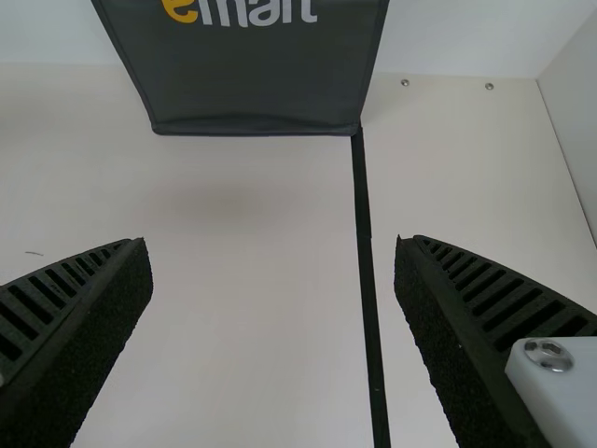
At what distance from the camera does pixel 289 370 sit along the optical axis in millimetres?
403

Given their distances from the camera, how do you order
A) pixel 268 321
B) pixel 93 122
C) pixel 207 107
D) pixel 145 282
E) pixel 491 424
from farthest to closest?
pixel 93 122
pixel 207 107
pixel 268 321
pixel 145 282
pixel 491 424

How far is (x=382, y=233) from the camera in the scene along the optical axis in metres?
0.477

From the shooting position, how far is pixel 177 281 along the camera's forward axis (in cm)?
43.8

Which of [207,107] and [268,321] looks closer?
[268,321]

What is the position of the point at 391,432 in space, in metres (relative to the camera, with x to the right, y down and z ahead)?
(0.097, 0.219, 0.381)

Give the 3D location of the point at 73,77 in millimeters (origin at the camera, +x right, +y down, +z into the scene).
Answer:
(-354, -229, 567)

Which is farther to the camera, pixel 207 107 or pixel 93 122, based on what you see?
pixel 93 122

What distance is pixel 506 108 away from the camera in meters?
0.581

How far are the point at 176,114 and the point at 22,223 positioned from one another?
240 mm

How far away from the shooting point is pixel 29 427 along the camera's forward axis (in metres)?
0.062

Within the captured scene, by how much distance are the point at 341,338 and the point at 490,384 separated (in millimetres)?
371

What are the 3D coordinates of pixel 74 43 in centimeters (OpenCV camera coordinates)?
(-34.0, -27.2, 54.6)

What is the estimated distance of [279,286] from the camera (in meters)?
0.442

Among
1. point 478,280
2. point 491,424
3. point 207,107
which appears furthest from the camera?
point 207,107

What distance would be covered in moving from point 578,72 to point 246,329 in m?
0.587

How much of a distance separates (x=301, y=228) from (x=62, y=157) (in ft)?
1.141

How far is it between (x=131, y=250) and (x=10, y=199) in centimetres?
49.7

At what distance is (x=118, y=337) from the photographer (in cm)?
9.4

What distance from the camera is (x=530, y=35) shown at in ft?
1.772

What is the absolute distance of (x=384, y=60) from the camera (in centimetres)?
58.1

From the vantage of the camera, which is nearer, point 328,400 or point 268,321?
point 328,400

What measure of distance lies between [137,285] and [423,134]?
523 millimetres
